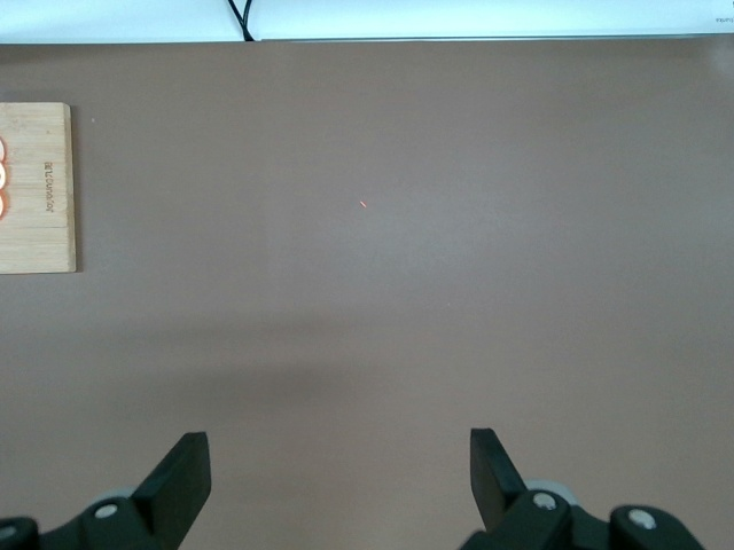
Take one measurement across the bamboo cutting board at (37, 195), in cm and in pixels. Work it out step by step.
True size ≈ 23.8 cm
Endpoints: (37, 103), (37, 272)
Apparent size = 272 - 103 = 169 px
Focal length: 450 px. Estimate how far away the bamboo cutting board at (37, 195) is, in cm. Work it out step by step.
Distance = focal length × true size / apparent size = 450 × 23.8 / 169 = 63.4 cm
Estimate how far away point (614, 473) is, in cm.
67.0
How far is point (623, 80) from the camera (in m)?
0.66
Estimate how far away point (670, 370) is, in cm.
67.0
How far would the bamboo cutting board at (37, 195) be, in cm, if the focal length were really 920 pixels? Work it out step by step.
Distance = focal length × true size / apparent size = 920 × 23.8 / 169 = 129.6 cm
